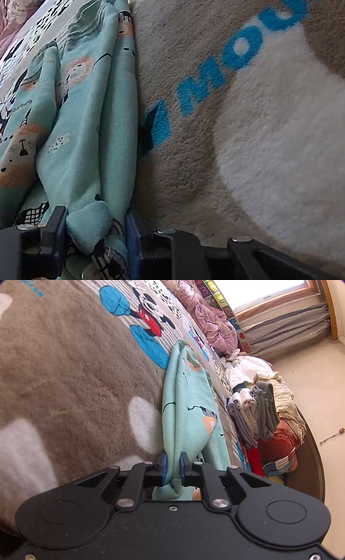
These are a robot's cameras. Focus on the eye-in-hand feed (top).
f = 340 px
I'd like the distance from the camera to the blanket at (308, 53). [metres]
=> 0.149 metres
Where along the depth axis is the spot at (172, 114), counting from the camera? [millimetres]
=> 202 millimetres
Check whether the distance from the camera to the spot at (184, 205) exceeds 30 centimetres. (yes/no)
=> no
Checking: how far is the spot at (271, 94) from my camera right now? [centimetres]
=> 15.5 centimetres
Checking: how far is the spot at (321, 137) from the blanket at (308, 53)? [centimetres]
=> 4.6 centimetres
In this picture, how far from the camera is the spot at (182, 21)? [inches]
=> 10.2 inches
